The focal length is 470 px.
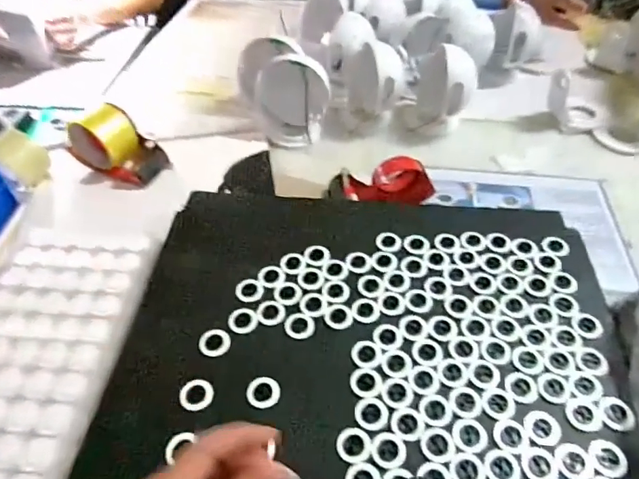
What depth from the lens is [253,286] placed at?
50.7cm

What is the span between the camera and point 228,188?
0.699m

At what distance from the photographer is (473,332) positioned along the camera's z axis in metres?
0.471

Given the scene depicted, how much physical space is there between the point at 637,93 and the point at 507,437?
0.720 meters

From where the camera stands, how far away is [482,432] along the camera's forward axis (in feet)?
1.330

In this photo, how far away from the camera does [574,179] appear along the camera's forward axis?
71.3 centimetres

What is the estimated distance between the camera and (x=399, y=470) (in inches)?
15.17

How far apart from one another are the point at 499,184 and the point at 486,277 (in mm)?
261

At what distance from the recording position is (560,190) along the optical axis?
0.698 m

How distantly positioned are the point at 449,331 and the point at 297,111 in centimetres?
47.8

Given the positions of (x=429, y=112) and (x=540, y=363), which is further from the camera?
(x=429, y=112)

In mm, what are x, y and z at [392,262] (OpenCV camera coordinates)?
(82, 26, 529)

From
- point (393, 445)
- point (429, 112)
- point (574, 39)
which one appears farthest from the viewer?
point (574, 39)

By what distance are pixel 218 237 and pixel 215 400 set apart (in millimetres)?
206

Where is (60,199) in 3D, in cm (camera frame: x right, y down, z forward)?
(-38.1, -5.9, 68.8)

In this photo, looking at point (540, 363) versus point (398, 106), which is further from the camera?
point (398, 106)

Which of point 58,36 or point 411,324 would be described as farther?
point 58,36

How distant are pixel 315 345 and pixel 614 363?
288mm

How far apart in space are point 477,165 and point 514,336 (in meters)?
0.359

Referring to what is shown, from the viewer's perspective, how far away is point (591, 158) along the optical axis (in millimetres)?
747

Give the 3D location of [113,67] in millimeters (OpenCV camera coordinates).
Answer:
(-444, -371, 1011)

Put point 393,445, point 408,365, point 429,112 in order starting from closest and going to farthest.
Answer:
1. point 393,445
2. point 408,365
3. point 429,112

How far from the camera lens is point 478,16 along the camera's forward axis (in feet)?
2.789
